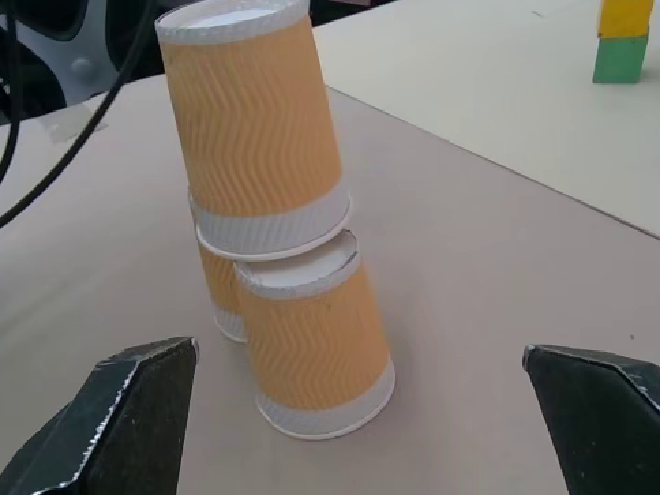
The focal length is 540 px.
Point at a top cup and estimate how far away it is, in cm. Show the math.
Location: (254, 130)
Edges: (180, 142), (328, 111)
Apparent size = sqrt((328 - 180)**2 + (142 - 111)**2) = 151 px
Physical size ~ 5.5 cm
Distance from the camera = focal length * physical size / apparent size = 540 * 5.5 / 151 = 19.7 cm
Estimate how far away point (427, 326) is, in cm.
29.3
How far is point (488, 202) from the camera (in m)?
0.378
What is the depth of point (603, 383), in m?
0.077
